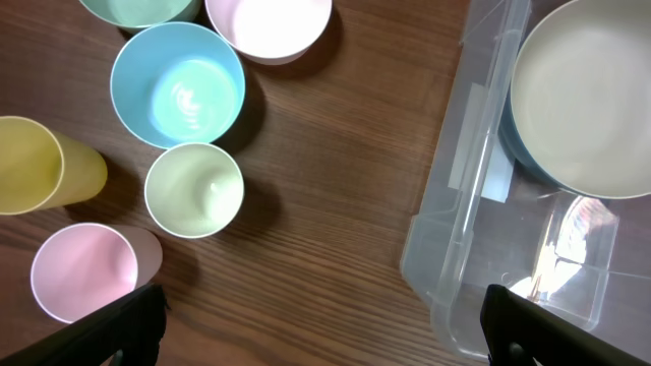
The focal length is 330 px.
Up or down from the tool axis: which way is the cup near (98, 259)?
down

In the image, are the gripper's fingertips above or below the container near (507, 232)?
below

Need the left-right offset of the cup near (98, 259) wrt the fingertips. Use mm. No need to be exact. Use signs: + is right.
-218

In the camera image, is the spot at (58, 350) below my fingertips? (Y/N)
Y

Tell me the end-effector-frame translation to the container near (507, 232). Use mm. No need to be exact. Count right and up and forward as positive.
[204, -140, 238]

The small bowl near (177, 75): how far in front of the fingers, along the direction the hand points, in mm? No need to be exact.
287

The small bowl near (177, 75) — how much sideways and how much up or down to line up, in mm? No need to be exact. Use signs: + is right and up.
[-156, 23]

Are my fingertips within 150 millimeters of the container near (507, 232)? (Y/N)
N

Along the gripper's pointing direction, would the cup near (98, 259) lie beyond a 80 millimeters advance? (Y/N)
Y

